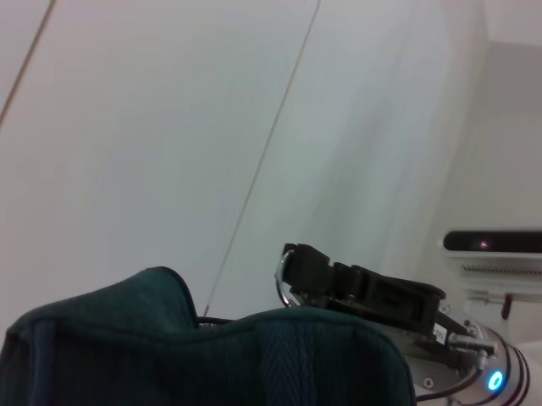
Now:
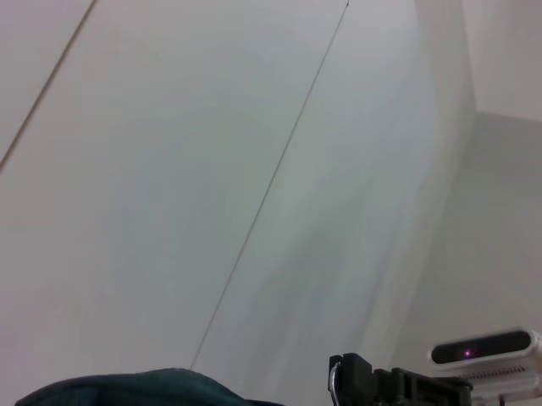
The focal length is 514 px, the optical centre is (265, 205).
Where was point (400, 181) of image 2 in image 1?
[410, 113]
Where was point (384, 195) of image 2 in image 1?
[392, 128]
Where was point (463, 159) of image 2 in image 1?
[475, 88]
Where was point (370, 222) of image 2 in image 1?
[380, 155]
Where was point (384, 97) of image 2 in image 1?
[389, 24]
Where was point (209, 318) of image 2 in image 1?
[223, 253]
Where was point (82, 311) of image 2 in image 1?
[98, 246]
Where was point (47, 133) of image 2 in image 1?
[45, 70]
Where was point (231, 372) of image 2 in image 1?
[248, 304]
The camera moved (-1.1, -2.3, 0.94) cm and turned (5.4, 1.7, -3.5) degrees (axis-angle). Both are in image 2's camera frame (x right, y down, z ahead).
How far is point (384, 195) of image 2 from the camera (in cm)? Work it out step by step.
In image 1: (392, 128)
Lens distortion: small
Corrected for the turn = (392, 128) rotated by (-5.4, -1.7, 3.5) degrees = (378, 185)
Parallax in y = 185 - 195 = -10 px
Pixels from centre = 185 - 205 = -20 px
Depth = (focal length · move down - pixels from centre · move ahead) / parallax = (514 · (-2.3) - (-20) · 0.94) / (-10) = (-1182.2 - (-18.8)) / (-10) = -1163.4 / (-10) = 116.3 cm
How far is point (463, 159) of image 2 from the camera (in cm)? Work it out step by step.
In image 1: (475, 88)
Lens distortion: small
Corrected for the turn = (475, 88) rotated by (-5.4, -1.7, 3.5) degrees = (459, 151)
Parallax in y = 151 - 159 = -8 px, too small to triangulate
Estimated depth ≈ 178.5 cm
